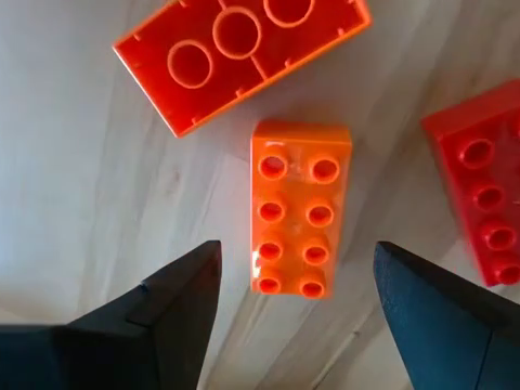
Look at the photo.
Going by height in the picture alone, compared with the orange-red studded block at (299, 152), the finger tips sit lower.
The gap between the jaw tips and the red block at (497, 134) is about 6.7 cm.
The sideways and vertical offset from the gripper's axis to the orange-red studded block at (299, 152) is 0.2 cm left and 3.1 cm up.
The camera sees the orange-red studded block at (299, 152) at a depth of 11.1 cm.
